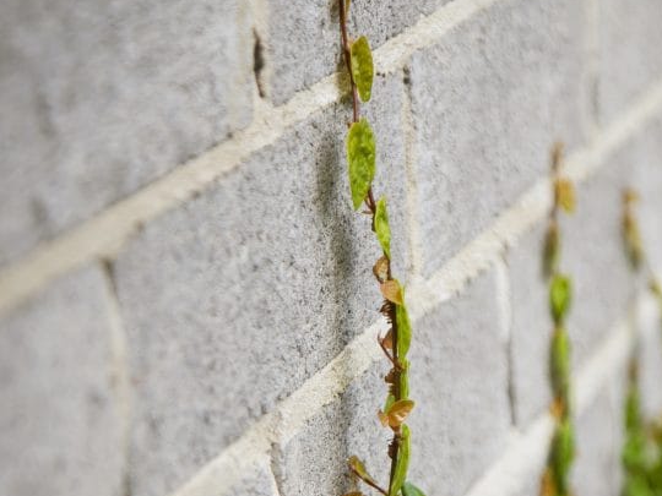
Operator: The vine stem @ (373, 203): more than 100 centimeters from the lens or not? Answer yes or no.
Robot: no
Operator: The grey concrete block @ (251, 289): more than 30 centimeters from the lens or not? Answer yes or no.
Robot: yes
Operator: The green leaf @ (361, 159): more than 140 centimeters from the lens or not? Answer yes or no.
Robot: no
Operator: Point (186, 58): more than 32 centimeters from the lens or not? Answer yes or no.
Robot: yes
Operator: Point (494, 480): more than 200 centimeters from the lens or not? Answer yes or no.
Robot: no
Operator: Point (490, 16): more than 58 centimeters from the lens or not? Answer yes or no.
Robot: yes
